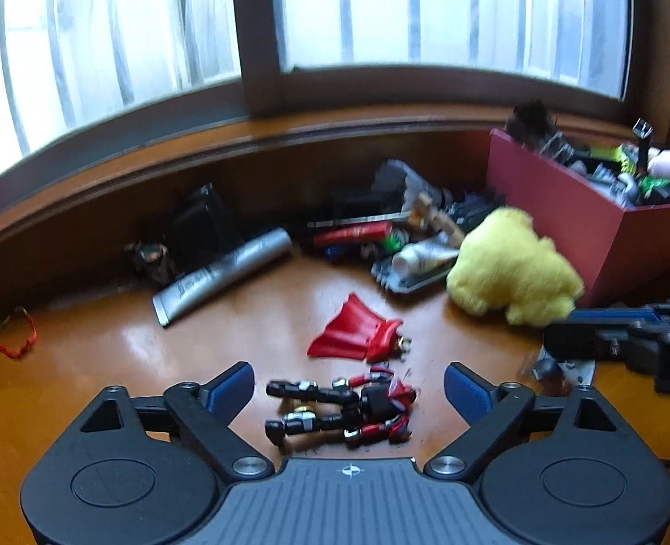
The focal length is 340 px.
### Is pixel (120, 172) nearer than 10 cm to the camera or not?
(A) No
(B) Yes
(A)

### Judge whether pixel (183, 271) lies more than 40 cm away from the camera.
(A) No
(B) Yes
(A)

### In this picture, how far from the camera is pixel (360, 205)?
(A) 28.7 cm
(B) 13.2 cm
(A)

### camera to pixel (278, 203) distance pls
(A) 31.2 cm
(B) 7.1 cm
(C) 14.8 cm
(A)

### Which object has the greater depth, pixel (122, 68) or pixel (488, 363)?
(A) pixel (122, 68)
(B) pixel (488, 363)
(A)

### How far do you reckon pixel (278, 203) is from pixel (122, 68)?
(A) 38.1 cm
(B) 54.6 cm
(A)

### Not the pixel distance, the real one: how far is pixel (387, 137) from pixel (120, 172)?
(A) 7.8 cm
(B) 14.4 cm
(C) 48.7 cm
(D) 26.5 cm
(D)

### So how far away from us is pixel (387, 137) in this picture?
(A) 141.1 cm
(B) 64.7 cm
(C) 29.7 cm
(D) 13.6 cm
(C)

